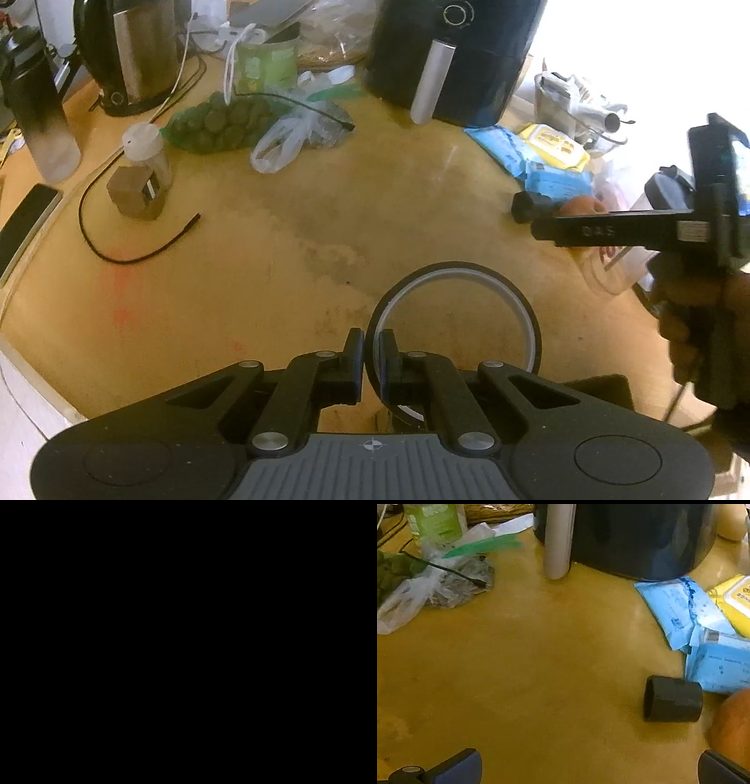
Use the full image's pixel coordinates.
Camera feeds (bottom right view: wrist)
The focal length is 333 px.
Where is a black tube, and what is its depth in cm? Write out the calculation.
Position in the image: (672, 699)
Edges: (671, 722), (675, 677)
Span in the image = √((675 − 671)² + (722 − 677)²) = 45 px
Real span ≈ 4.0 cm
Distance from the camera = focal length × real span ÷ span in the image = 333 × 4.0 ÷ 45 = 29.6 cm
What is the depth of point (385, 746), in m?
0.272
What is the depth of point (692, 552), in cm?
40.1
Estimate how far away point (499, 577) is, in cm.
43.1
